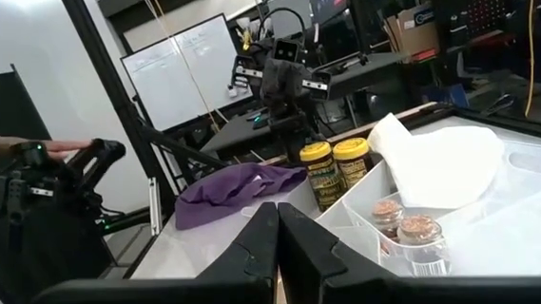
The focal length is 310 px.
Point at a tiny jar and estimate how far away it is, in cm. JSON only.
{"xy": [420, 232], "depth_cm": 29.1}
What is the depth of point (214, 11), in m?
3.51
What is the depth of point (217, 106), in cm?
350.8
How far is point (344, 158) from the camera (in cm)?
42.8
